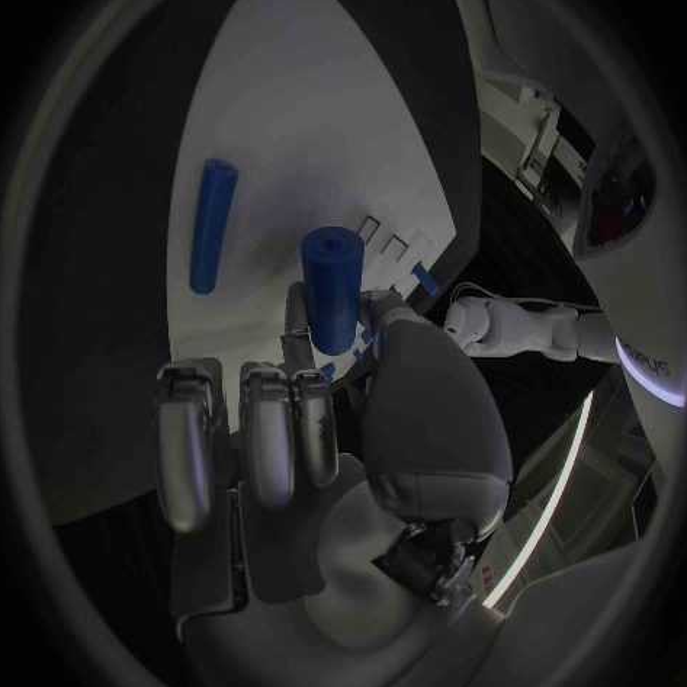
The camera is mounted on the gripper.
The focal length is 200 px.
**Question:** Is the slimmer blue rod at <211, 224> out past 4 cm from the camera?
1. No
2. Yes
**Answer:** 2

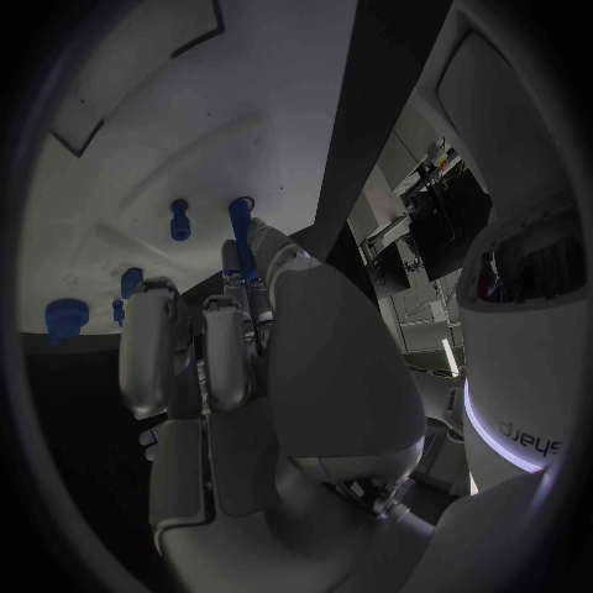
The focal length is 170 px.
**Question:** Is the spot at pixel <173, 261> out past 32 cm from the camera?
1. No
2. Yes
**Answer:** 1

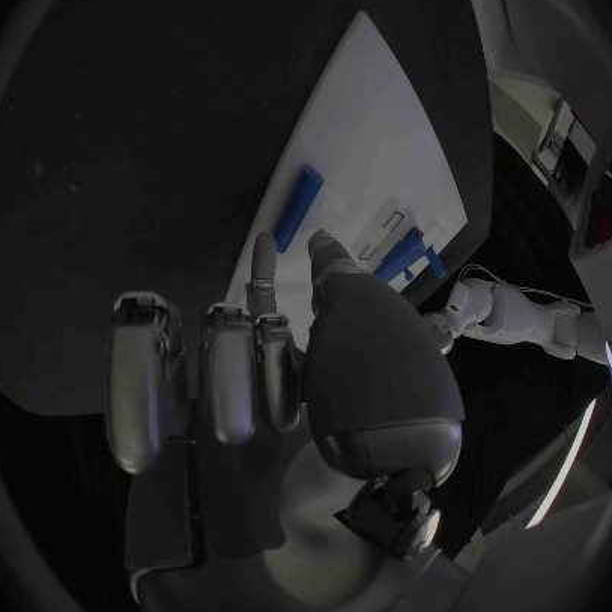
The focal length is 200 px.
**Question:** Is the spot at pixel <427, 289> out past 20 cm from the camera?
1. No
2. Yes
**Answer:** 2

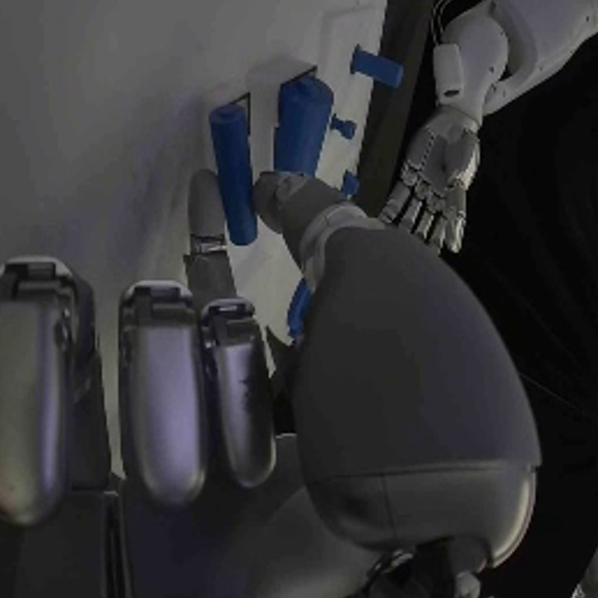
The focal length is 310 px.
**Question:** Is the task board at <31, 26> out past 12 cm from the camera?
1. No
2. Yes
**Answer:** 1

